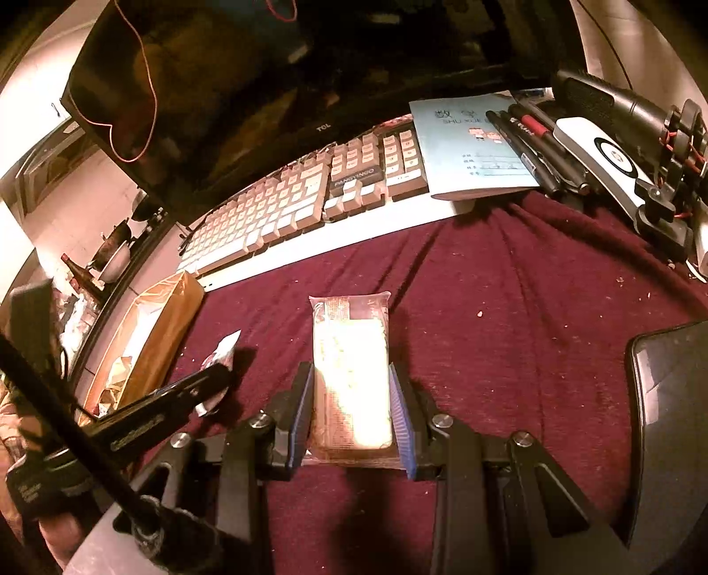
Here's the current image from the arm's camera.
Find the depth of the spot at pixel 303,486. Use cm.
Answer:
Approximately 11.5cm
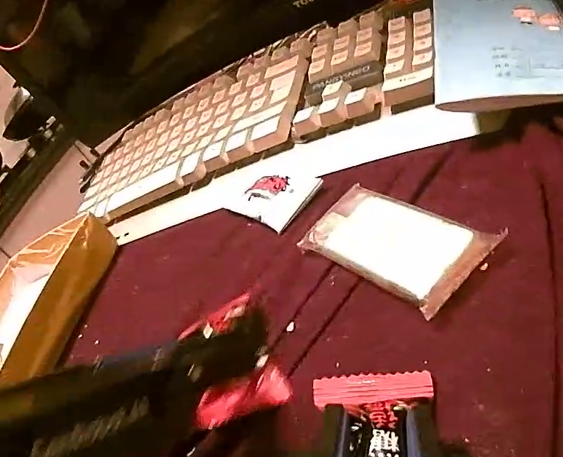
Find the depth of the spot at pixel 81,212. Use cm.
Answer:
Approximately 44.7cm
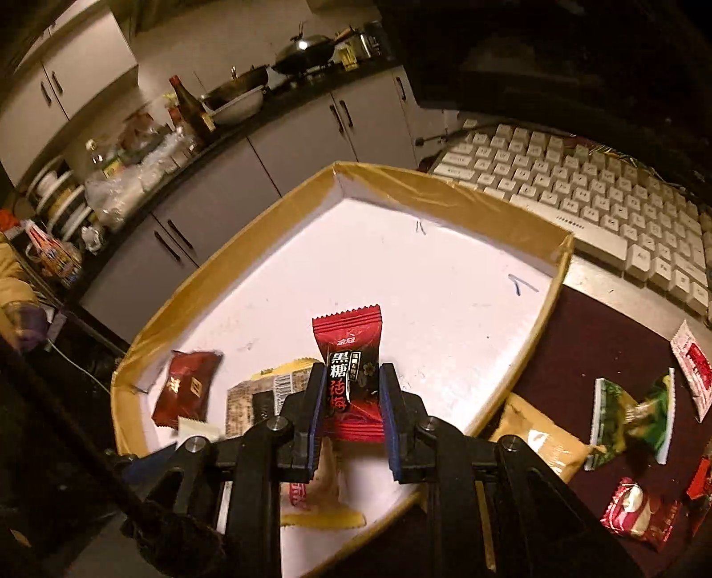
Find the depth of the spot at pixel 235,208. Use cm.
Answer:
Approximately 80.3cm
